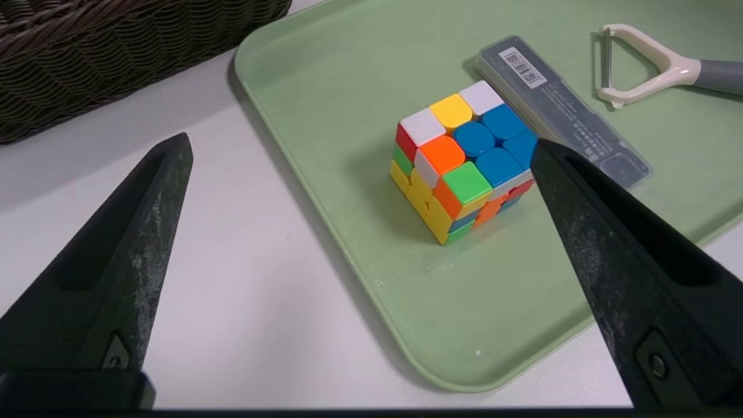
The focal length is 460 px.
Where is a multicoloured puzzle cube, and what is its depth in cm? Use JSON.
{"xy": [465, 141], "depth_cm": 22.5}
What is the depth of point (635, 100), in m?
0.30
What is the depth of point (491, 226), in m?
0.26
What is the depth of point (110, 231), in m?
0.08
